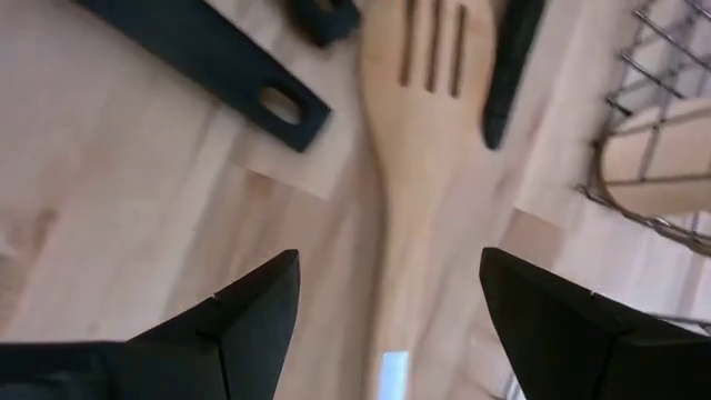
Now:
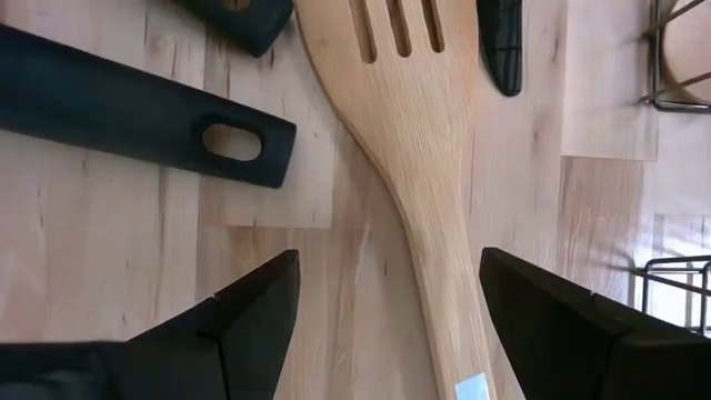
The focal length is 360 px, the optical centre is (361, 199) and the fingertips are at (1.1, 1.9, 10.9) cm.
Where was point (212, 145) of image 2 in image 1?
[264, 100]
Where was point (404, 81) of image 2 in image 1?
[423, 110]
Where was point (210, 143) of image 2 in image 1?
[263, 99]
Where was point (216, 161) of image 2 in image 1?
[265, 114]
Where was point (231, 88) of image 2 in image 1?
[292, 65]
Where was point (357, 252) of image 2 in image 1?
[340, 225]
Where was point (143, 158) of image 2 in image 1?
[212, 90]
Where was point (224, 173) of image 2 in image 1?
[266, 126]
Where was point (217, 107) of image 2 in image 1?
[282, 76]
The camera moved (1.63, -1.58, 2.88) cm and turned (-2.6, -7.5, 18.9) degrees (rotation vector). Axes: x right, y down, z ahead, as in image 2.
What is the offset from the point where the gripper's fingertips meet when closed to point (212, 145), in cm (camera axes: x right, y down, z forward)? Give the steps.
Same point in image 1: (264, 100)
Lens distortion: small
Corrected for the turn = (264, 100) rotated by (2.6, 7.5, -18.9) degrees = (283, 115)
Parallax in x = 283 - 212 = 71 px
Pixels from centre = 283 - 361 = -78 px
Depth = (focal length · move right - pixels from centre · move ahead) / parallax = (360 · 1.63 - (-78) · 2.88) / 71 = (586.8 - (-224.64)) / 71 = 811.44 / 71 = 11.4 cm
Right of the camera = (x - centre x) · depth / focal length = (212 - 361) · 11.4 / 360 = -4.7 cm
Down from the camera = (y - centre y) · depth / focal length = (145 - 199) · 11.4 / 360 = -1.7 cm
From the fingertips = (right, down, depth) - fingertips = (-4.7, -1.7, 11.4) - (1.1, 1.9, 10.9) = (-5.8, -3.6, 0.5) cm
Between the fingers? no
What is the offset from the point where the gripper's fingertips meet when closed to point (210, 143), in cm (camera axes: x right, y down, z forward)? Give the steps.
Same point in image 1: (263, 99)
Lens distortion: small
Corrected for the turn = (263, 99) rotated by (2.6, 7.5, -18.9) degrees = (282, 114)
Parallax in x = 282 - 210 = 72 px
Pixels from centre = 282 - 361 = -79 px
Depth = (focal length · move right - pixels from centre · move ahead) / parallax = (360 · 1.63 - (-79) · 2.88) / 72 = (586.8 - (-227.52)) / 72 = 814.32 / 72 = 11.3 cm
Right of the camera = (x - centre x) · depth / focal length = (210 - 361) · 11.3 / 360 = -4.7 cm
Down from the camera = (y - centre y) · depth / focal length = (143 - 199) · 11.3 / 360 = -1.8 cm
From the fingertips = (right, down, depth) - fingertips = (-4.7, -1.8, 11.3) - (1.1, 1.9, 10.9) = (-5.8, -3.7, 0.4) cm
Between the fingers? no
